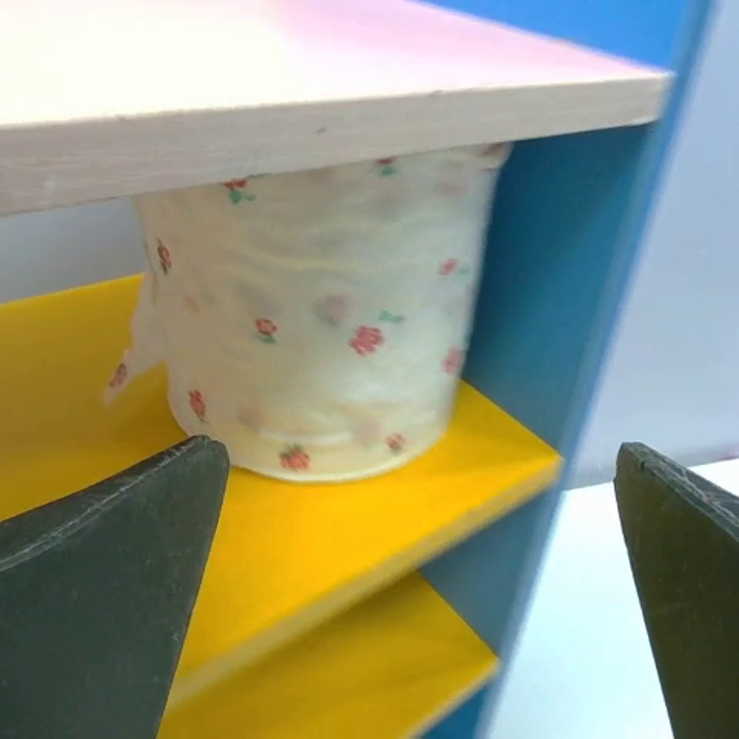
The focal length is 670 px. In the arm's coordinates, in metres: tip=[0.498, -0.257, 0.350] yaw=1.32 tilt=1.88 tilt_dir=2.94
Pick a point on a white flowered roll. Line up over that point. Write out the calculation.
White flowered roll: pixel (300, 319)
Going straight down, the gripper lands at: (391, 618)
Error right in the picture: about -0.034 m
Error up in the picture: about 0.042 m
Picture right, in the arm's axes = (cos(yaw), sin(yaw)) = (cos(1.32), sin(1.32)) = (0.248, 0.969)
Picture up, in the arm's axes = (-sin(yaw), cos(yaw)) = (-0.969, 0.248)
Move = error right * picture right + error up * picture up = -0.034 * (0.248, 0.969) + 0.042 * (-0.969, 0.248) = (-0.049, -0.023) m
Target = tip + move = (0.498, -0.257) + (-0.049, -0.023) = (0.449, -0.280) m
Distance to move = sqrt((-0.049)^2 + (-0.023)^2) = 0.054 m
Lined up to begin with (within 0.02 m)? 0.054 >= 0.02, so no
